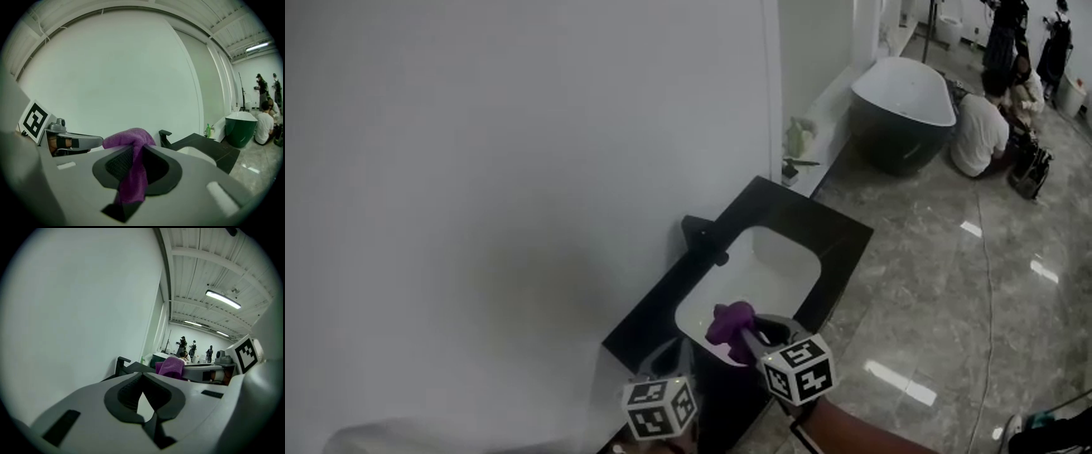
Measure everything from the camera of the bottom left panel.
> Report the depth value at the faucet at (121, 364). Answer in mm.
499 millimeters
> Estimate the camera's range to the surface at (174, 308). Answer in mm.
3514 millimeters
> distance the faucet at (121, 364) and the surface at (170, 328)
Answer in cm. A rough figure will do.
486 centimeters
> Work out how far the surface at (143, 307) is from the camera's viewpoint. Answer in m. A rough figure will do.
0.73 meters
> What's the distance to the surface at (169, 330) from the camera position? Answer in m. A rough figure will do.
4.66 meters
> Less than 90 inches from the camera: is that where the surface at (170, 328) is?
no
